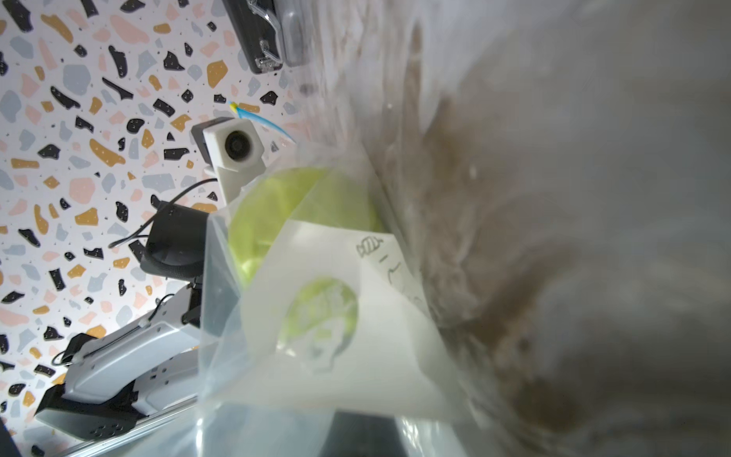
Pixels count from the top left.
| larger camera distance the point at (331, 420) or the point at (515, 295) | the point at (331, 420) |
| closest between the point at (239, 34) and the point at (103, 94) | the point at (239, 34) |
| front-most of the point at (461, 74), the point at (81, 13) | the point at (461, 74) |
| the point at (76, 143) depth value | 60 cm |
